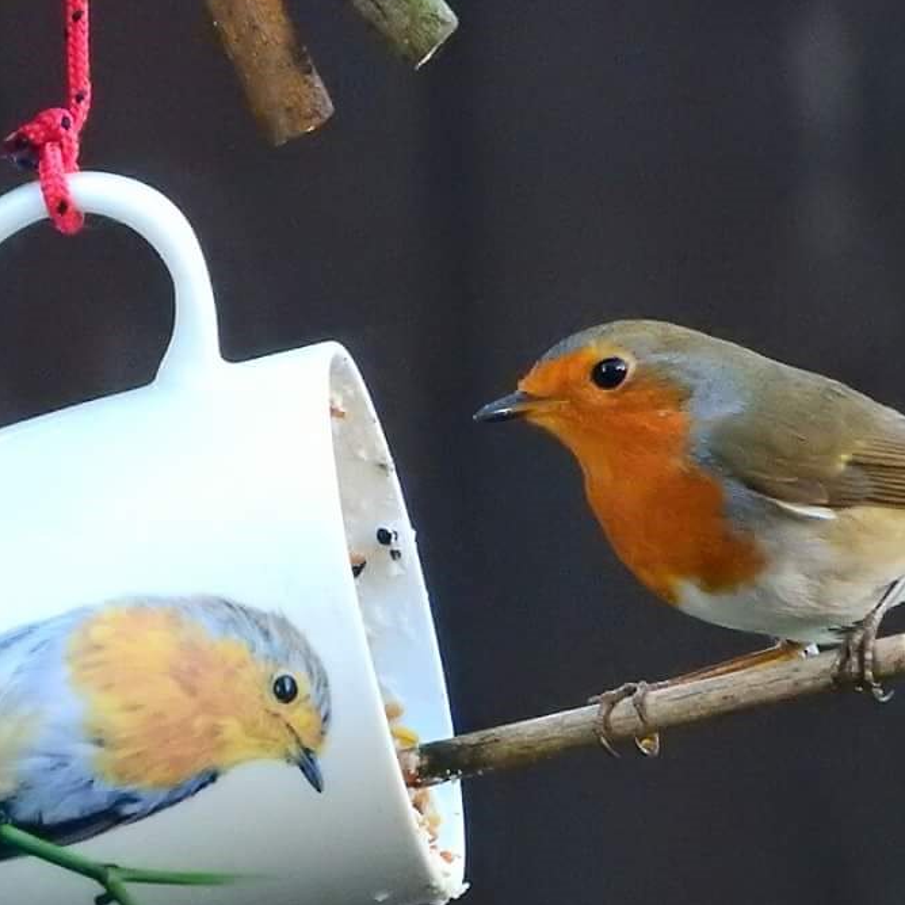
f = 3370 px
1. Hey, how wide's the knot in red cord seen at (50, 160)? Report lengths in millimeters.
9 mm.
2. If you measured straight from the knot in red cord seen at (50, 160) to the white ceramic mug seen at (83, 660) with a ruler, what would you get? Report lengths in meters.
0.081 m.
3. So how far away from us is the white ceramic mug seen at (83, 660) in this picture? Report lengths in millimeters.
477 mm.
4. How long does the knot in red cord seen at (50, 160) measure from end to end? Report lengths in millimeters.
19 mm.
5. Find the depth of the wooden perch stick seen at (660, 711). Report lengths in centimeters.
50.0 cm.
